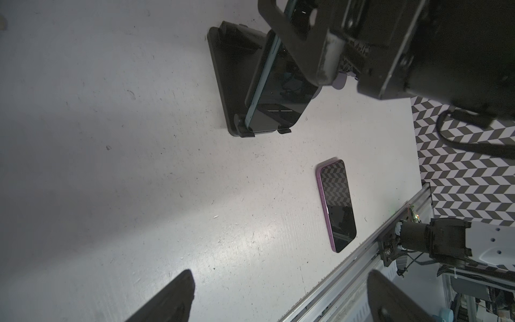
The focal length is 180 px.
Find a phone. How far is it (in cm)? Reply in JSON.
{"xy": [331, 175], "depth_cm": 31.3}
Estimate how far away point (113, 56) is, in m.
0.156
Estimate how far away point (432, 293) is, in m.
0.599
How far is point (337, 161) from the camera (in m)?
0.324
